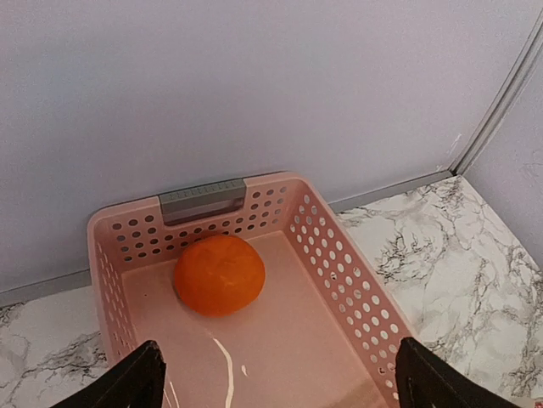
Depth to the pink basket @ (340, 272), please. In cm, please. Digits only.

26.1

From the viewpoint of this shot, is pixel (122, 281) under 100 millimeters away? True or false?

false

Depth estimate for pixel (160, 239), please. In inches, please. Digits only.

10.0

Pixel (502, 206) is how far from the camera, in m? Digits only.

0.513

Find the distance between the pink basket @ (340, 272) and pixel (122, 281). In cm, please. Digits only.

21.3

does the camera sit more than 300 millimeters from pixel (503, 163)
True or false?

true

